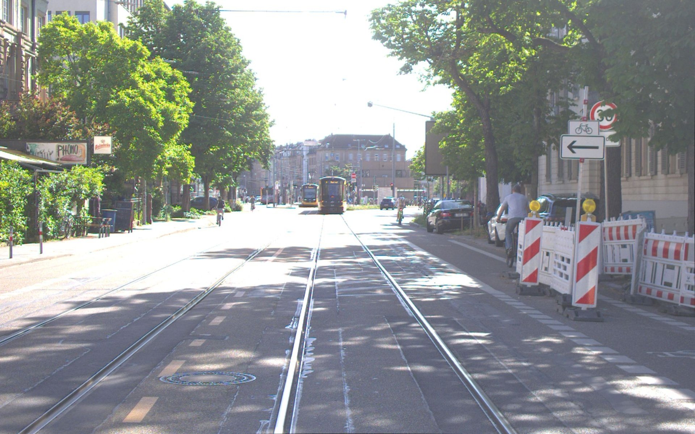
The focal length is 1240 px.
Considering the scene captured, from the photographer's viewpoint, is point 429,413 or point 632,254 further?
point 632,254

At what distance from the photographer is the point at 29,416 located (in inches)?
337

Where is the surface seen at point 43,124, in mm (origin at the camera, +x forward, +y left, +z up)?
(53453, 13020, 3782)

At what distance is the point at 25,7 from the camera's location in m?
61.5

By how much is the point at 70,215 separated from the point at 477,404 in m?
37.0

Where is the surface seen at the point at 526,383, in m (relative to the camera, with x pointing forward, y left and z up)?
(10.14, -1.48, -1.39)

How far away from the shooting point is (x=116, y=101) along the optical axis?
5898 centimetres

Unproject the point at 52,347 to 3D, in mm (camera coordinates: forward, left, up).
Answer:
(12312, 2904, -1325)

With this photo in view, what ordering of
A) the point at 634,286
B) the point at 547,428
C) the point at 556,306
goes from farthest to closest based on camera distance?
the point at 634,286 > the point at 556,306 > the point at 547,428

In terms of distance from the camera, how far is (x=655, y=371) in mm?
10920

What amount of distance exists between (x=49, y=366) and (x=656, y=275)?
11.1 meters

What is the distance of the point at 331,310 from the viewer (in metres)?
16.3

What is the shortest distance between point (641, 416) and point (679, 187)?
3019 centimetres

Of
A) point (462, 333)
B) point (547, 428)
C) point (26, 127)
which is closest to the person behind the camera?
point (547, 428)

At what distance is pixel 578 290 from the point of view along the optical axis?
58.9ft

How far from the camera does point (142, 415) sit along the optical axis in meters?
8.59

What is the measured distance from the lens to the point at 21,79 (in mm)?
61131

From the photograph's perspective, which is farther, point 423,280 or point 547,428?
point 423,280

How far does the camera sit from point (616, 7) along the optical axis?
20.4 meters

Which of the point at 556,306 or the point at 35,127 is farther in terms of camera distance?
the point at 35,127

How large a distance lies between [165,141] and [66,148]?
618 cm

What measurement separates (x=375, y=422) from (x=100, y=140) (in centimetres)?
4651

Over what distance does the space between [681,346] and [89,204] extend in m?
38.6
